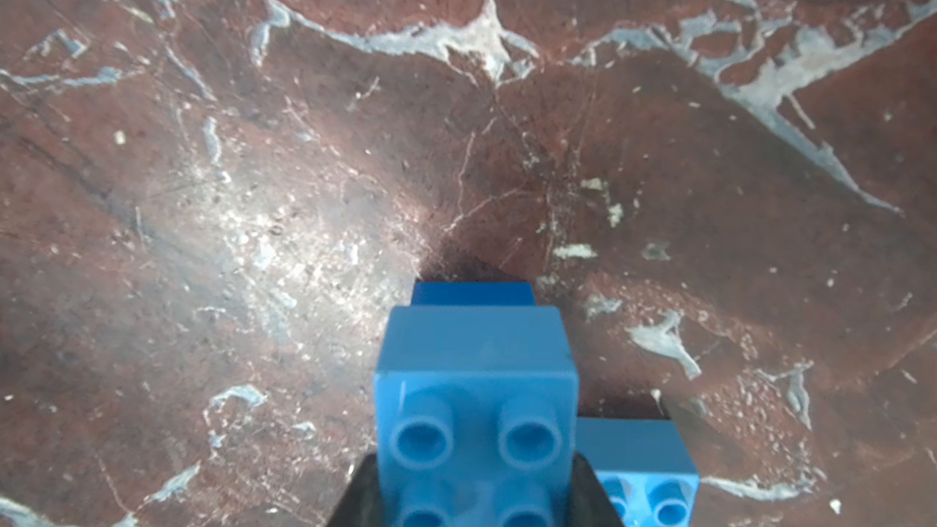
The end-effector-frame vertical offset from the gripper line to the long blue brick located at (475, 435) comes out to 2 cm up.
